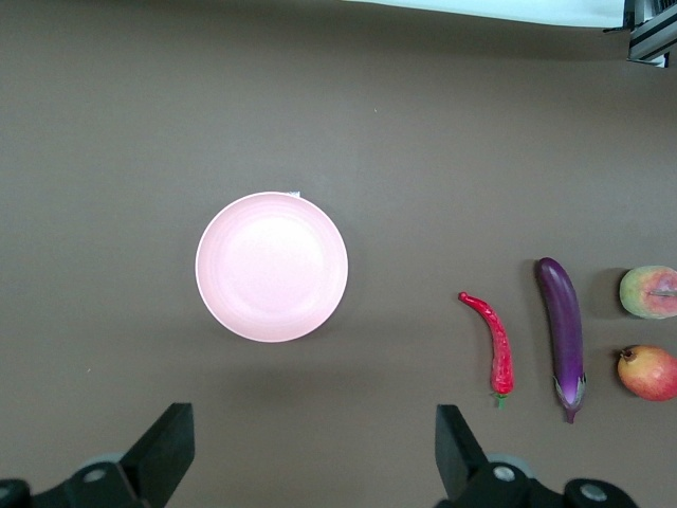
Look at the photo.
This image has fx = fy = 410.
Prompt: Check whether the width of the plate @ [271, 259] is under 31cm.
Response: yes

